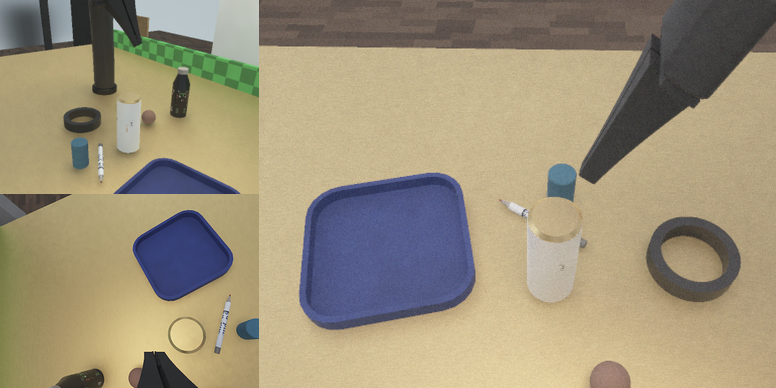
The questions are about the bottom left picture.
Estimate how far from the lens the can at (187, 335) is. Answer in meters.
Close to 0.233 m.
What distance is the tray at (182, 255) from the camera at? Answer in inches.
About 16.2 in from the camera.
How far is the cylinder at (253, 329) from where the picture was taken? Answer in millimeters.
About 274 mm.
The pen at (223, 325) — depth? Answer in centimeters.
It's roughly 33.0 cm from the lens.
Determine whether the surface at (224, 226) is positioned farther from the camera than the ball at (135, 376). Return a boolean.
True
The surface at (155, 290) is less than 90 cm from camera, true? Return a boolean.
True
